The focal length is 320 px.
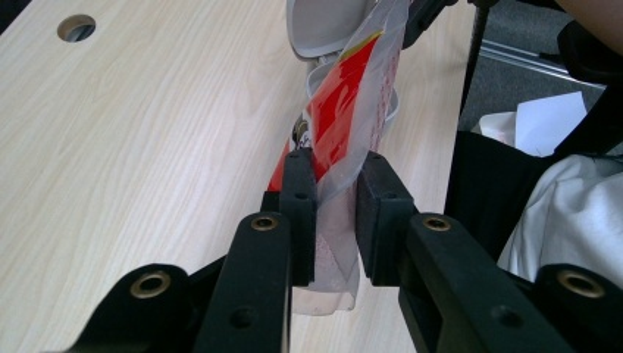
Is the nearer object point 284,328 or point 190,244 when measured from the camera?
point 284,328

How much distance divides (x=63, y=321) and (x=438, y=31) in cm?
55.2

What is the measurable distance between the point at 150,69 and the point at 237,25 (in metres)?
0.13

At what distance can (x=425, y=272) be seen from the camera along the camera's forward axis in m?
0.07

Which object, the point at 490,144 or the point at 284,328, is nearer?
the point at 284,328

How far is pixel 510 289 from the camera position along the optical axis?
0.06 meters

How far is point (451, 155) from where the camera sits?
37.4 cm

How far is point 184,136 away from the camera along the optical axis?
1.215ft

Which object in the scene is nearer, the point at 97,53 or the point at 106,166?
the point at 106,166

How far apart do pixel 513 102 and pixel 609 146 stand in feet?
2.62

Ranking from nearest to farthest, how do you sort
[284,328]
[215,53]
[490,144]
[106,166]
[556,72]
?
[284,328]
[106,166]
[215,53]
[490,144]
[556,72]

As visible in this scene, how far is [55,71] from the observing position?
39.7cm

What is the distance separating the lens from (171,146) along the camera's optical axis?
36.5cm

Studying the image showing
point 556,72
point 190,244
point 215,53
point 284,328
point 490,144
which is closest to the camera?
point 284,328

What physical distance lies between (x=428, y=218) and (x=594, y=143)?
56.0 cm

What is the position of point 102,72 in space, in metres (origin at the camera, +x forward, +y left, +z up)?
(0.399, 0.264, 0.131)

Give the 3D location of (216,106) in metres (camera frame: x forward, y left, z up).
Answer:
(0.387, 0.115, 0.085)

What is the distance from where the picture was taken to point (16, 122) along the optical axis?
14.50 inches

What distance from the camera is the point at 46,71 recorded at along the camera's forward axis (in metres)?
0.40

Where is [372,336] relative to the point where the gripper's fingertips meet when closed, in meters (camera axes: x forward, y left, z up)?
(0.188, -0.048, -0.148)

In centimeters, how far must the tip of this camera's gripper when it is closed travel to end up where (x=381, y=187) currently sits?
2.5

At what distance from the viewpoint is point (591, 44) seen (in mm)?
364

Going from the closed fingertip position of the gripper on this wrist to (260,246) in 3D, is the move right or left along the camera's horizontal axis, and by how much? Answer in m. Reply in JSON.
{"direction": "left", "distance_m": 0.021}

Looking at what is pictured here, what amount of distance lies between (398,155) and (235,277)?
0.34 m

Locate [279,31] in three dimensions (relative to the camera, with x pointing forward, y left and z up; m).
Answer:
(0.435, 0.043, 0.198)

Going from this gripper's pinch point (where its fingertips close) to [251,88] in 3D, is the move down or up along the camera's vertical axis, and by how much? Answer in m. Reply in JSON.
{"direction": "up", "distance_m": 0.111}

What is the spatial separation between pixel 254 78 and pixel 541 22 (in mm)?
1481
